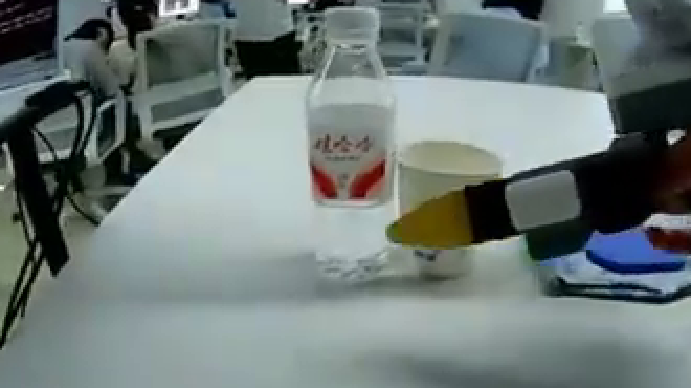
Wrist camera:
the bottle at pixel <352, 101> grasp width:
49 millimetres
